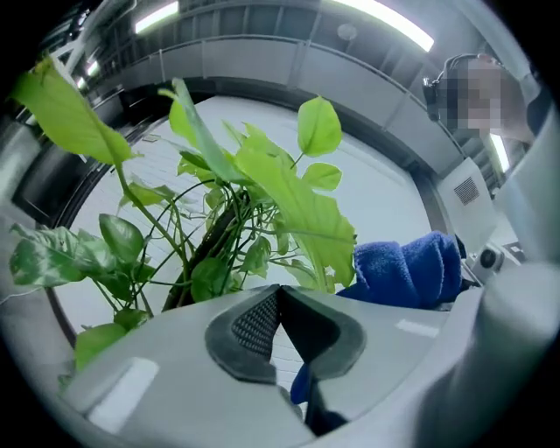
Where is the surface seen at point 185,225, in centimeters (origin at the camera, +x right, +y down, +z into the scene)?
(-51.3, 1.9, 62.8)

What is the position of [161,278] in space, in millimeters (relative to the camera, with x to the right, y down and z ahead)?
(-575, 276, 486)

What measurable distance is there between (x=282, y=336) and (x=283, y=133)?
1.587 m

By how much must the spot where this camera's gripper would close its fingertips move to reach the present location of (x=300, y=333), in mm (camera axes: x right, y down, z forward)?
(7, 29, -30)

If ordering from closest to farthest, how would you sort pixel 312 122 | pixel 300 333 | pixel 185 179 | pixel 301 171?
pixel 300 333 < pixel 312 122 < pixel 185 179 < pixel 301 171

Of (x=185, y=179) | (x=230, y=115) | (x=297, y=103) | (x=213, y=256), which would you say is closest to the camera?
(x=213, y=256)

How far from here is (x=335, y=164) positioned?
1.128 m

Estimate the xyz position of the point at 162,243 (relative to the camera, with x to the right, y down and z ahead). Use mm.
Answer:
(-620, 115, 559)

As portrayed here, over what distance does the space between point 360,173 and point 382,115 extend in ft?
2.778

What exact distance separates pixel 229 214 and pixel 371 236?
0.947m

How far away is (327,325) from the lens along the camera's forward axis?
59 mm

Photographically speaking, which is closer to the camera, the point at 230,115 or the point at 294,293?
the point at 294,293

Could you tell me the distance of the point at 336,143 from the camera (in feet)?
0.802

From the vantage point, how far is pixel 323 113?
19.4 centimetres

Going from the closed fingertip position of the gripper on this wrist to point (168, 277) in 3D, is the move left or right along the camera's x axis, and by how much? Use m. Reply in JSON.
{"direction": "left", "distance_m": 0.543}

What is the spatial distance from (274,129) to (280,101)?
0.924 metres

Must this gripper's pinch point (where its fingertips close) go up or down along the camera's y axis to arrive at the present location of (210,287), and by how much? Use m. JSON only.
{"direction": "down", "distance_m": 0.067}

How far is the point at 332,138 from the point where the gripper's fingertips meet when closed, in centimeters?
27.9

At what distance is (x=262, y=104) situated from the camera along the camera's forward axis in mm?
1529

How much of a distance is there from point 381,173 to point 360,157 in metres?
0.323

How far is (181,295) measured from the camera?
224 millimetres

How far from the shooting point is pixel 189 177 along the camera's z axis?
769mm

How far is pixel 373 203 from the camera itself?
1.009 metres

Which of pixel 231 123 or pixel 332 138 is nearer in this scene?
pixel 332 138

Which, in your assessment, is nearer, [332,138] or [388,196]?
[332,138]

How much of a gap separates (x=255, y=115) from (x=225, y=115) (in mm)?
351

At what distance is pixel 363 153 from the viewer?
124.6 cm
